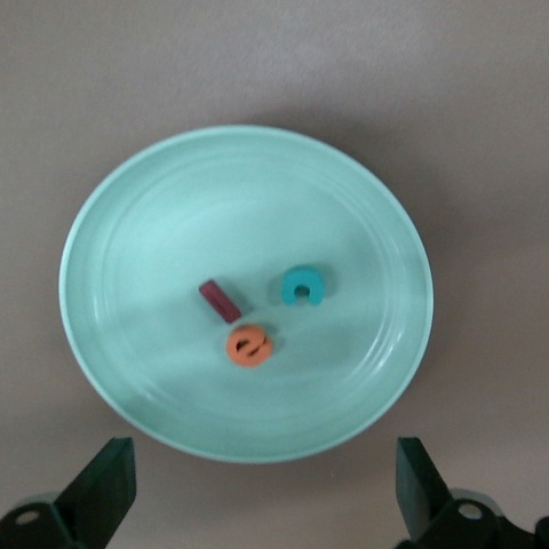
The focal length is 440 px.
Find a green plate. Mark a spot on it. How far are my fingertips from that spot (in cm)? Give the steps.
Where the fingertips would meet: at (267, 446), depth ≈ 16.4 cm
Green plate: at (132, 378), depth ≈ 25.9 cm
Ahead = object depth - fingertip depth = 25.9 - 16.4 = 9.5 cm
Right of the fingertips ≈ -8.5 cm
Down from the fingertips ≈ -0.4 cm
Distance = sqrt(ahead^2 + right^2 + down^2) = sqrt(9.5^2 + (-8.5)^2 + (-0.4)^2) = 12.8 cm
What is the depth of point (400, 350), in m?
0.252
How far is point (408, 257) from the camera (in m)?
0.229
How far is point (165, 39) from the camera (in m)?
0.208
